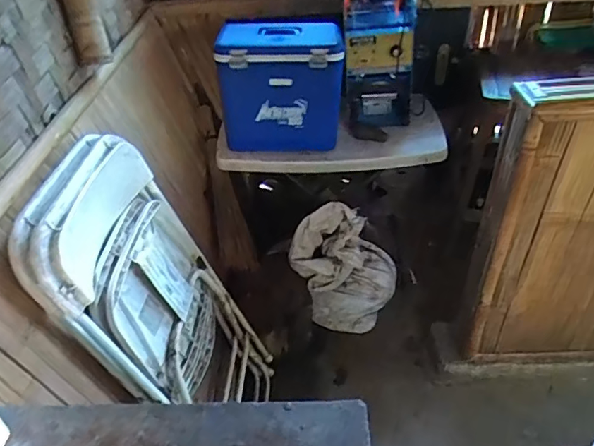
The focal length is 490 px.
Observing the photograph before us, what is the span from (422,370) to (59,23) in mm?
1451

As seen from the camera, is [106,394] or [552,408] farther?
[552,408]

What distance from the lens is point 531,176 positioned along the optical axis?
1092 mm

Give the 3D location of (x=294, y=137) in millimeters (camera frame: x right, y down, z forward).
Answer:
(-8, -270, 1544)

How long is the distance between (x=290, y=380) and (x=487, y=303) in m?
0.68

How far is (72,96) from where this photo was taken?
1.14 metres

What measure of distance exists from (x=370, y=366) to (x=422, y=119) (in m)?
0.85

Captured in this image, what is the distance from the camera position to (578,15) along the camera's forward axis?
2.11 meters

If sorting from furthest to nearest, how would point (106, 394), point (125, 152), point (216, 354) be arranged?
point (216, 354) > point (125, 152) > point (106, 394)

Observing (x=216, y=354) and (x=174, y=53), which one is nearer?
(x=216, y=354)

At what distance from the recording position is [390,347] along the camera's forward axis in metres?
1.76

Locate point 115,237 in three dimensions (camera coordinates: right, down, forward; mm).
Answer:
(-381, 30, 1027)

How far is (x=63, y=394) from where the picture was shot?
86.9 centimetres

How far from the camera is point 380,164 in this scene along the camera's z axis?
1525mm

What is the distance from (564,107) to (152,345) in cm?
97.0

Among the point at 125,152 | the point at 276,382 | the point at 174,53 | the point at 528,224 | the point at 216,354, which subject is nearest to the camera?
the point at 125,152

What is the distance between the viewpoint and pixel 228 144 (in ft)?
5.49

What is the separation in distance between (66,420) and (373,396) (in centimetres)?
114.6

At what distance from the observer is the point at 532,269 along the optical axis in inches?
51.38

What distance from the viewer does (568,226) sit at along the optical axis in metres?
1.20

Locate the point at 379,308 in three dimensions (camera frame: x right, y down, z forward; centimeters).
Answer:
(28.8, 29.8, 171.3)

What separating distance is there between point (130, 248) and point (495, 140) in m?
1.96

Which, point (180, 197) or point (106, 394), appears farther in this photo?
point (180, 197)
